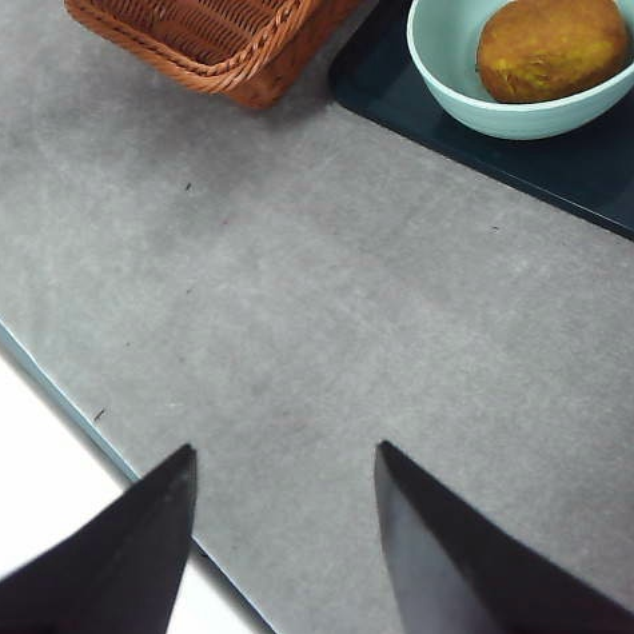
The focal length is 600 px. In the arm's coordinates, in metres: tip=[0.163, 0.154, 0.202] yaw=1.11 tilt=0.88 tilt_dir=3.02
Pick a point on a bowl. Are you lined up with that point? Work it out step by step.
Bowl: pixel (513, 119)
Spot straight below the gripper: (430, 542)
Error right in the picture ≈ 0.064 m
Error up in the picture ≈ 0.178 m
Picture right, in the arm's axes = (cos(yaw), sin(yaw)) = (cos(1.11), sin(1.11)) = (0.445, 0.896)
Picture up, in the arm's axes = (-sin(yaw), cos(yaw)) = (-0.896, 0.445)
Move = error right · picture right + error up · picture up = 0.064 · (0.445, 0.896) + 0.178 · (-0.896, 0.445) = (-0.131, 0.137) m
New position = tip + move = (0.163, 0.154) + (-0.131, 0.137) = (0.032, 0.291) m
Distance to move = √((-0.131)² + 0.137²) = 0.190 m
Lined up (within 0.02 m)? 0.190 ≥ 0.02, so no
